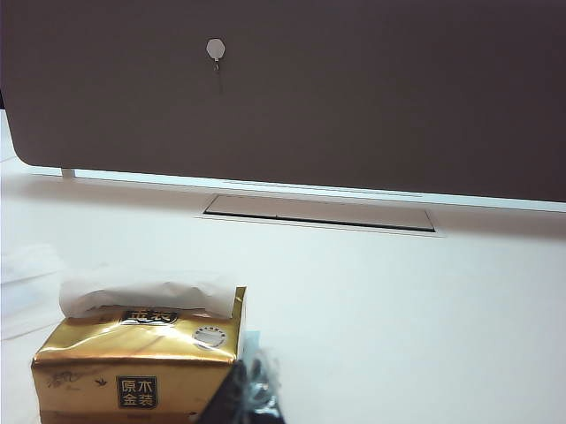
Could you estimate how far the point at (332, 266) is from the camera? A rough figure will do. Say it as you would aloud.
Fifty-one centimetres
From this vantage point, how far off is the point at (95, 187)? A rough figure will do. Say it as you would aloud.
Seventy-five centimetres
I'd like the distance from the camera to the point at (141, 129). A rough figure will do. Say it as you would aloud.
Seventy-four centimetres
